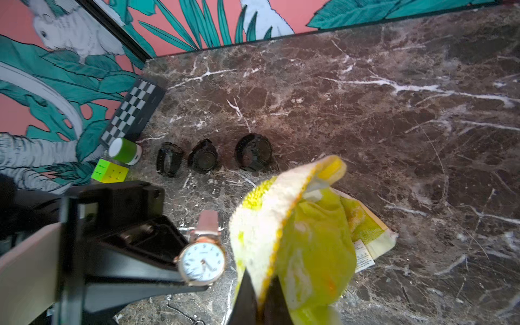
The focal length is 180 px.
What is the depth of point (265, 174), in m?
0.365
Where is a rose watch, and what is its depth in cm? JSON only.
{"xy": [199, 261], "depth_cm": 11.8}
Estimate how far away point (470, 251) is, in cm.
22.5
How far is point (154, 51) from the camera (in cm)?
68.8
